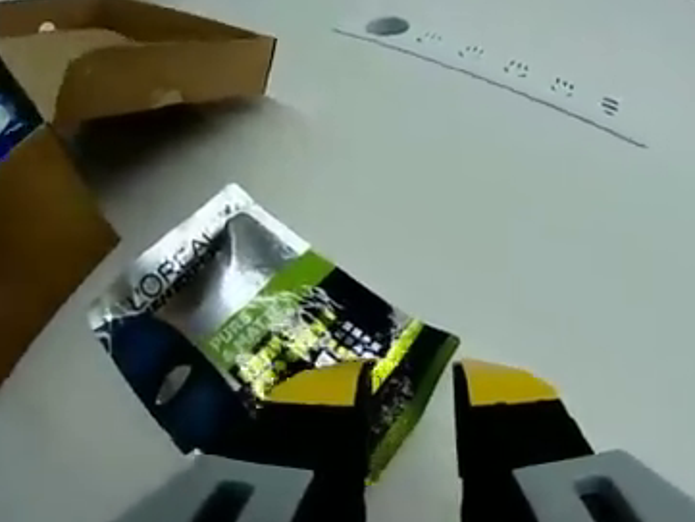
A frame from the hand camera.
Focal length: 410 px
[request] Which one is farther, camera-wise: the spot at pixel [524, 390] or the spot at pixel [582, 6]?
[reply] The spot at pixel [582, 6]
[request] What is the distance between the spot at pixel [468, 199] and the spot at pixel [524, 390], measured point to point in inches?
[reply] ~6.0 inches
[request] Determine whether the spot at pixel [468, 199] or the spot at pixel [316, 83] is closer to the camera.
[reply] The spot at pixel [468, 199]
